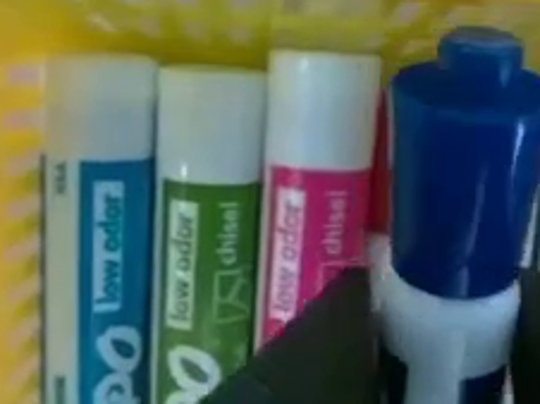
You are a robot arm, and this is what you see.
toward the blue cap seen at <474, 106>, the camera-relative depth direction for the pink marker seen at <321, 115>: closer
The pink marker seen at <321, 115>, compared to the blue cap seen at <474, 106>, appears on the left side in the image.
